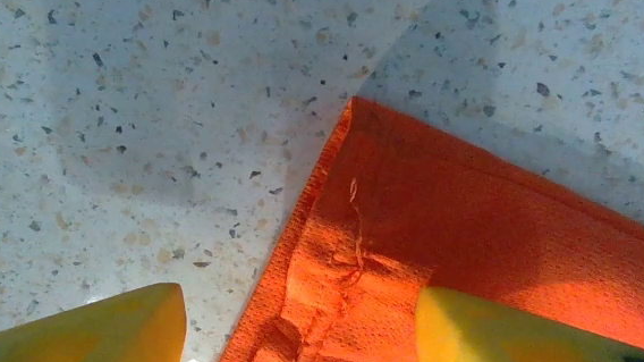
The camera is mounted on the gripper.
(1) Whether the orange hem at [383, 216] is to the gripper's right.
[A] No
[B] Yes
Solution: B
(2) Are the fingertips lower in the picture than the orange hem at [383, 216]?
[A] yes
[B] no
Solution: A
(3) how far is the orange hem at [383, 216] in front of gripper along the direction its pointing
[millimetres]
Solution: 21 mm
